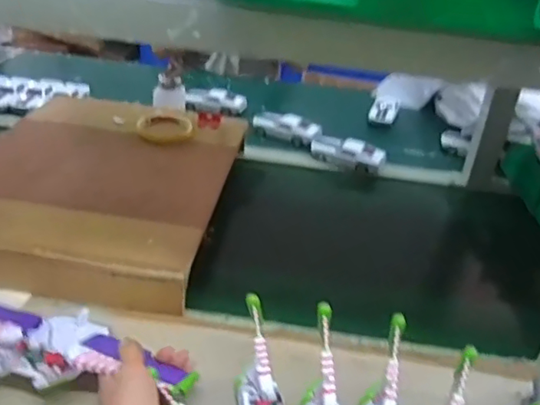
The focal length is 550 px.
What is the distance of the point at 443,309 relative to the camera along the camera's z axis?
95.8 centimetres

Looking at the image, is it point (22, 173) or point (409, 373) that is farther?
point (22, 173)

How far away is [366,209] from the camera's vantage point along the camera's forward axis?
3.401ft

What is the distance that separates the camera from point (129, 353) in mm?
495

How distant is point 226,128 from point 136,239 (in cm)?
35.2

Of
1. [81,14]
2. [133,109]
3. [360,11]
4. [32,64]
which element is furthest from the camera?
[32,64]

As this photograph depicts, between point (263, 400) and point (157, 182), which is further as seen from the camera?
point (157, 182)

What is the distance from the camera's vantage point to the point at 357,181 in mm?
1050

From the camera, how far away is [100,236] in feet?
2.10

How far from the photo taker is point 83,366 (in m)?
0.51

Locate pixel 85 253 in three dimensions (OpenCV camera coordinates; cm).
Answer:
(-20.6, 5.7, 61.9)

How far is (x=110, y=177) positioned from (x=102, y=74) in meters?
0.64

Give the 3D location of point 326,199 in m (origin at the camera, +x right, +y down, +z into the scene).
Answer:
(0.107, -0.005, 1.050)

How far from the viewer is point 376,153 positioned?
96.7cm

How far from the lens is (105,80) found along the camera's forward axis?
4.337 feet

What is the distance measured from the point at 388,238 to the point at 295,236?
0.17 m

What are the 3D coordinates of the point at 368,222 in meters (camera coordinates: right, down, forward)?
(0.184, 0.038, 1.032)

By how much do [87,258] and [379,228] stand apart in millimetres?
577

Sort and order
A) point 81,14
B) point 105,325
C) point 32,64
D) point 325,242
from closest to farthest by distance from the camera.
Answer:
point 81,14 < point 105,325 < point 325,242 < point 32,64

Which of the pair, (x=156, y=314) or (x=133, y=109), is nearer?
(x=156, y=314)

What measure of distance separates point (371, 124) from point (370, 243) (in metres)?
0.28

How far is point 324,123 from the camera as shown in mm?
1191

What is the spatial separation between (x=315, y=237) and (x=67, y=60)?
0.79 m
